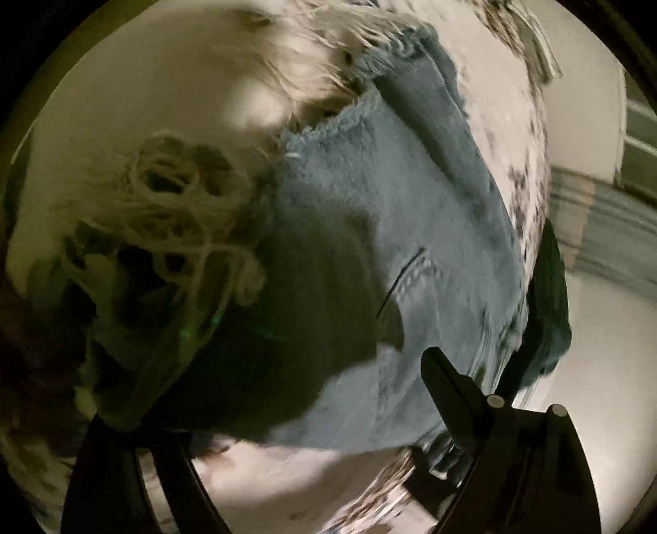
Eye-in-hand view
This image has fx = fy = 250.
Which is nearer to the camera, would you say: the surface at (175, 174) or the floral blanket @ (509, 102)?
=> The surface at (175, 174)
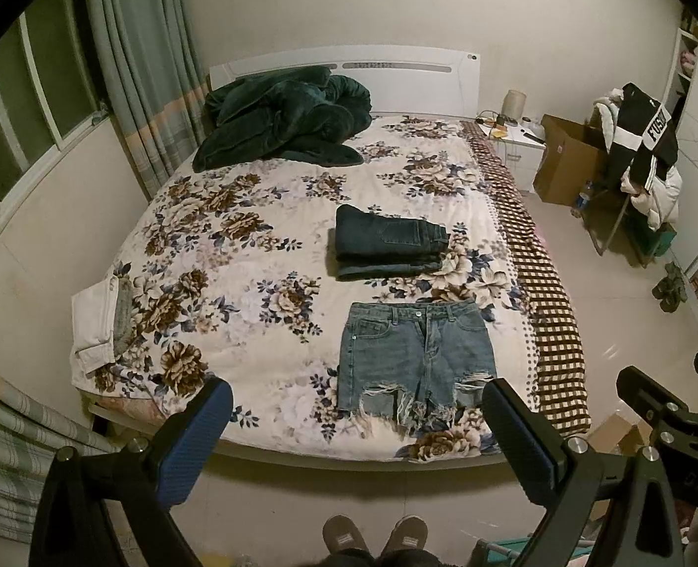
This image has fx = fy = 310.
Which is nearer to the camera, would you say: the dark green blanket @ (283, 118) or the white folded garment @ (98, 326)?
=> The white folded garment
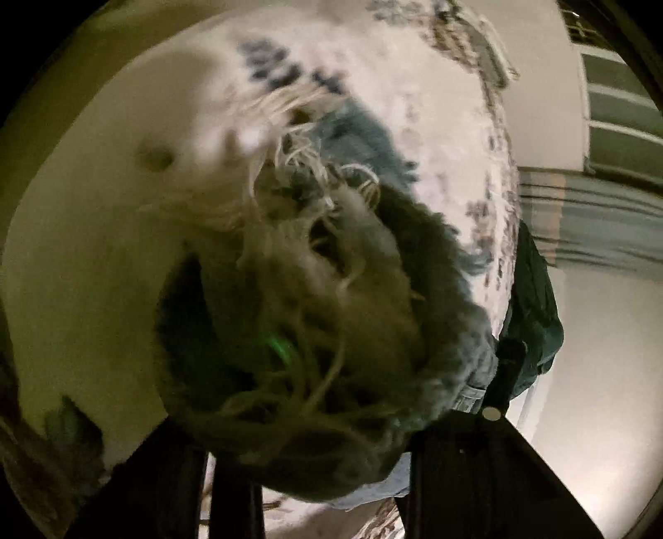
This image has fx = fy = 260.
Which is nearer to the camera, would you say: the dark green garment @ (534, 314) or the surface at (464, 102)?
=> The surface at (464, 102)
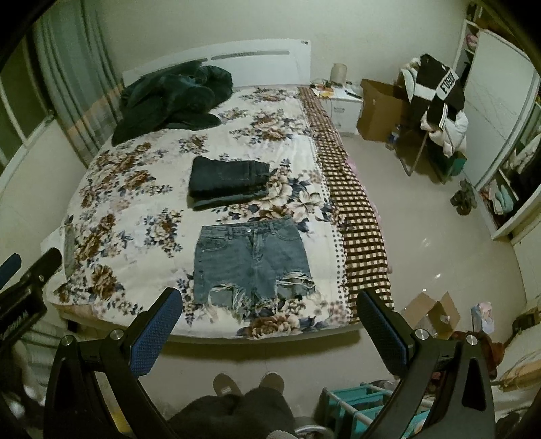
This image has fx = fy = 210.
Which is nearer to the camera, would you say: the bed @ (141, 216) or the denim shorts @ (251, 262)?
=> The denim shorts
